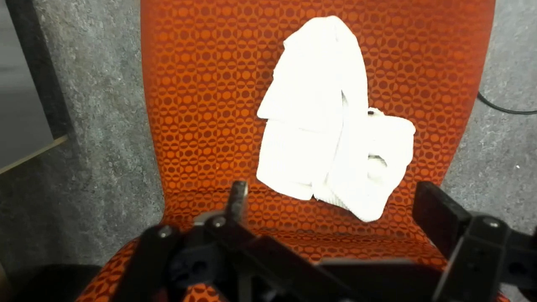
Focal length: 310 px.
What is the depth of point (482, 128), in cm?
99.7
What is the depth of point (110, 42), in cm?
100.4
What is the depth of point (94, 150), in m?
1.14
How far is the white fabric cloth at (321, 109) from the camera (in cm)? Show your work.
True size ~ 21.9 cm
Edge pixels: (268, 89), (412, 144)
Size in pixels = sqrt((412 - 268)**2 + (144 - 89)**2) = 154 px
Distance = focal length * true size / size in pixels = 310 * 21.9 / 154 = 44.1 cm
